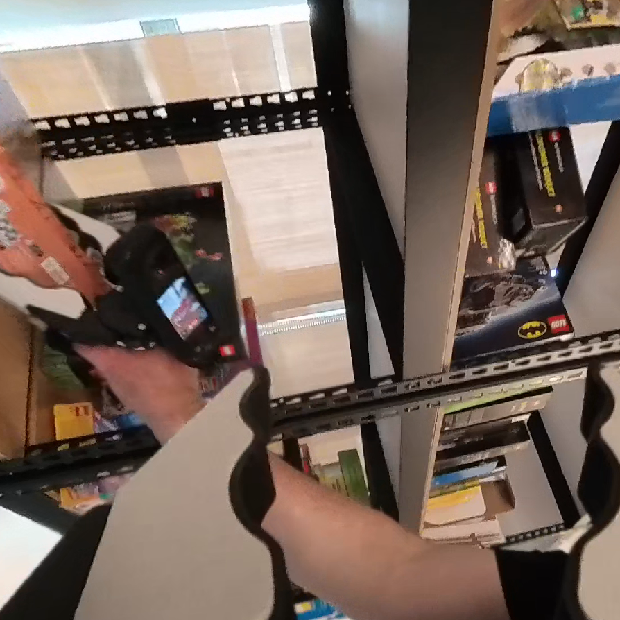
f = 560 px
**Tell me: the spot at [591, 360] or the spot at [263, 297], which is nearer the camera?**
The spot at [591, 360].

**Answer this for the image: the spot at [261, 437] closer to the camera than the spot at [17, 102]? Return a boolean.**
True

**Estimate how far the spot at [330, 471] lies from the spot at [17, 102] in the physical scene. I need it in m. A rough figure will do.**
1.41 m.

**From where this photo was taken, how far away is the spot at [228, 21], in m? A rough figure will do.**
1.01 m.

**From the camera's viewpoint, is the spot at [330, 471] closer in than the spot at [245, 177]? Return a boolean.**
False

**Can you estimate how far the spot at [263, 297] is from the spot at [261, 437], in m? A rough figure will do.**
1.37 m.

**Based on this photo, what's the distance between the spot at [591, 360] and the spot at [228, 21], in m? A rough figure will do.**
0.76 m.

